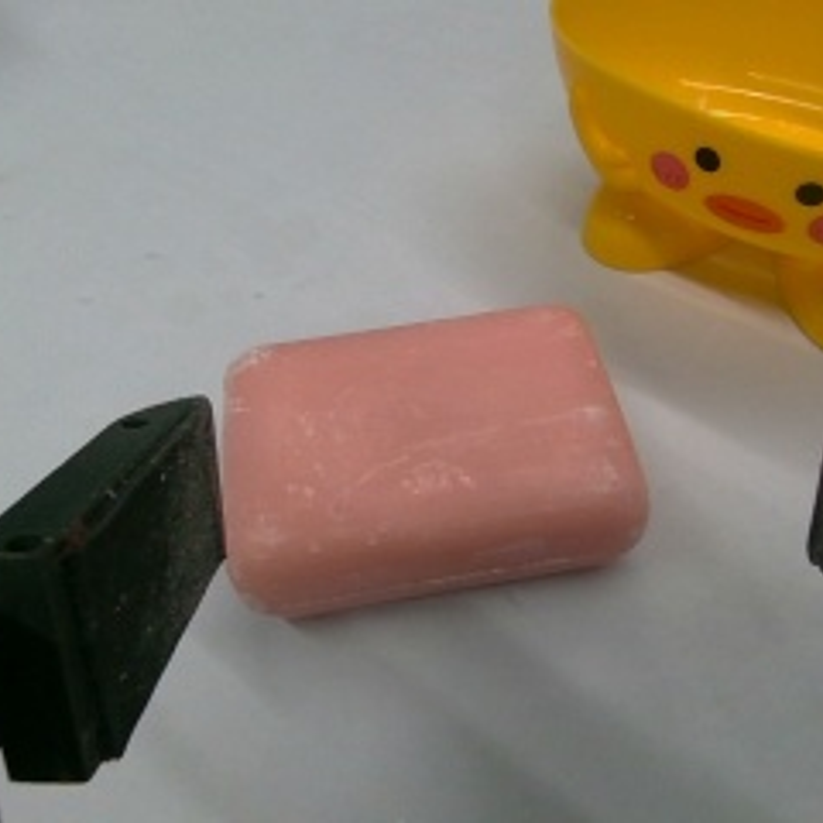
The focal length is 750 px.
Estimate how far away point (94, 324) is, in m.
0.20
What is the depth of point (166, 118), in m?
0.25
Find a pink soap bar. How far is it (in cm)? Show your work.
Pixel: (433, 454)
Opposite edges: (406, 327), (447, 588)
Apparent span = sqrt((447 - 406)^2 + (588 - 327)^2) = 264 px
Real span ≈ 5.2 cm
Depth = focal length * real span / apparent span = 750 * 5.2 / 264 = 14.8 cm
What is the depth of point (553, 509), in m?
0.13
